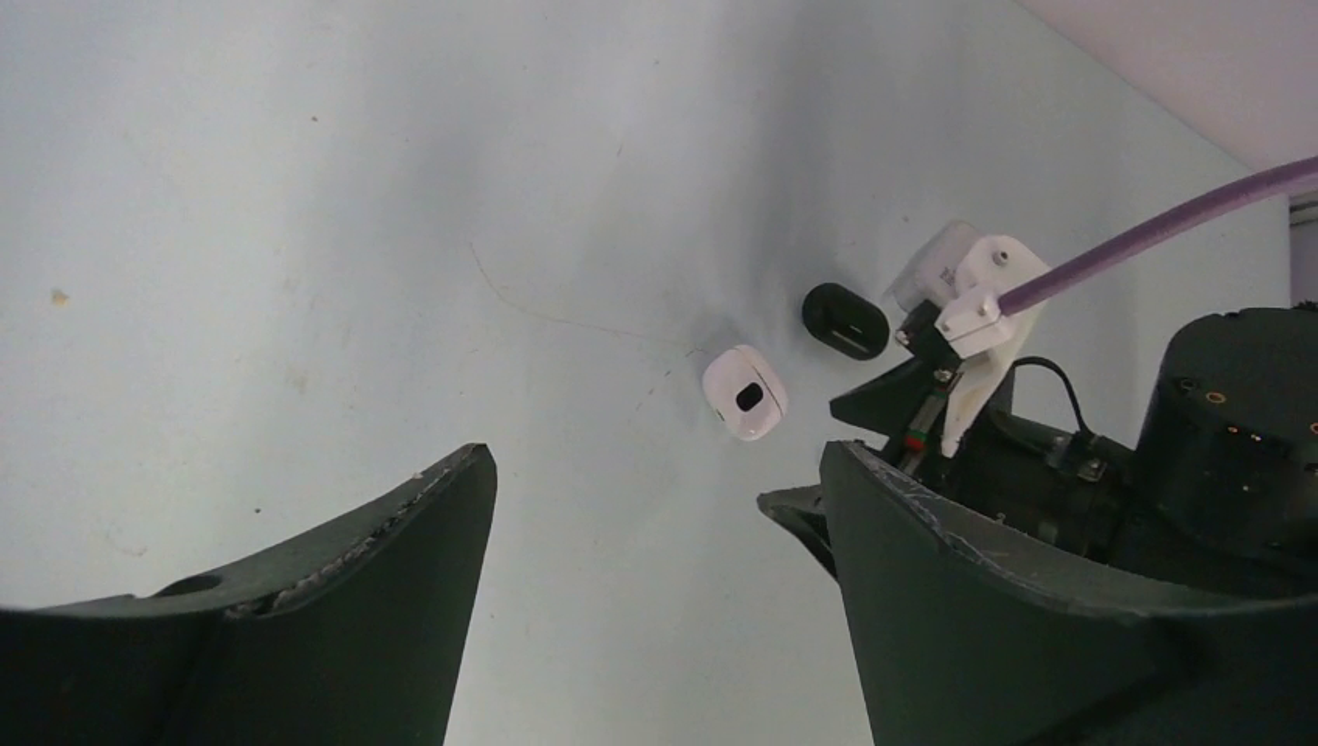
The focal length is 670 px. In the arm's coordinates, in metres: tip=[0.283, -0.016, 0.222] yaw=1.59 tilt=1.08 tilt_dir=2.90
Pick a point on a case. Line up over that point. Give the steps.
Case: pixel (745, 392)
Going straight down, the gripper lands at: (481, 467)
Gap right in the picture ≈ 0.147 m
Gap up in the picture ≈ 0.043 m
Picture right, in the arm's axes = (cos(yaw), sin(yaw)) = (cos(1.59), sin(1.59)) = (-0.019, 1.000)
Picture up, in the arm's axes = (-sin(yaw), cos(yaw)) = (-1.000, -0.019)
Move = gap right × picture right + gap up × picture up = 0.147 × (-0.019, 1.000) + 0.043 × (-1.000, -0.019) = (-0.046, 0.146) m
Goal = tip + move = (0.283, -0.016) + (-0.046, 0.146) = (0.237, 0.130) m
Distance to move = √((-0.046)² + 0.146²) = 0.153 m
Lined up to begin with (within 0.02 m)? 0.153 ≥ 0.02, so no
